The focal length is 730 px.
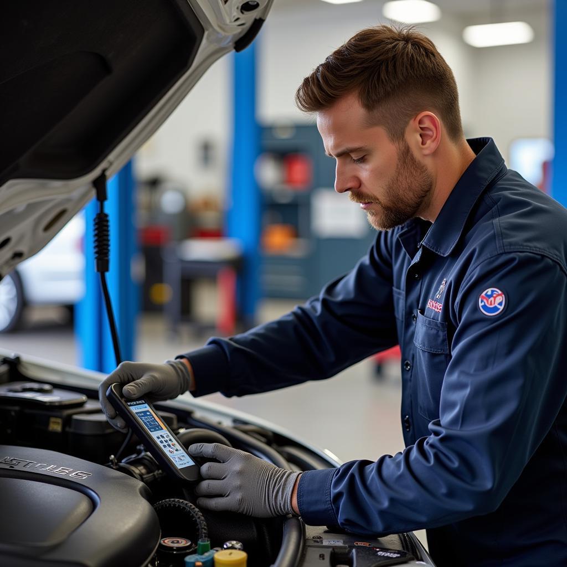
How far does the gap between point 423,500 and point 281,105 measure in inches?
330

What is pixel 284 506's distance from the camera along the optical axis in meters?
1.07

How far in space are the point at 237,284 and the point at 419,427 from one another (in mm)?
5255

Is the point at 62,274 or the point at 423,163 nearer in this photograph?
the point at 423,163

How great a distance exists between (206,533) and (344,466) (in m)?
0.22

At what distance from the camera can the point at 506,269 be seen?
1.03m

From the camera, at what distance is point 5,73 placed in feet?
3.39

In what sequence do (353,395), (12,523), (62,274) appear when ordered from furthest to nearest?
1. (62,274)
2. (353,395)
3. (12,523)

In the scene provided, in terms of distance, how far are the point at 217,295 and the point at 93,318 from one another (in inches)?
168

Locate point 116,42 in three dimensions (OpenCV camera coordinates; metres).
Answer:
(-0.26, -0.38, 1.15)

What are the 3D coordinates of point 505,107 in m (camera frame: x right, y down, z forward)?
(2.81, -2.23, 9.25)

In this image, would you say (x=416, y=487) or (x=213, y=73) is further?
(x=213, y=73)

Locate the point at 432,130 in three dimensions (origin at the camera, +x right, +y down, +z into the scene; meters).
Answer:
(0.25, -0.26, 1.24)

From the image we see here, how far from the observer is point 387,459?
3.37 feet

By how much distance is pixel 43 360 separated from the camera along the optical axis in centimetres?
183

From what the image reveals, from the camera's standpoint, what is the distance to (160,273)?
25.6ft

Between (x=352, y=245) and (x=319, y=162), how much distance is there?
40.1 inches

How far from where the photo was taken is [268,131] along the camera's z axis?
343 inches

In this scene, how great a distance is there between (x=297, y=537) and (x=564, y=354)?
466 millimetres

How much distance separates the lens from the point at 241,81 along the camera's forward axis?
21.5ft

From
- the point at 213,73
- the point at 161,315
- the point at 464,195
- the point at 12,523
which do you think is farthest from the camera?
the point at 213,73

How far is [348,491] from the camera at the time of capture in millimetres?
1021

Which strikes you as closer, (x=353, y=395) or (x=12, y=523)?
(x=12, y=523)
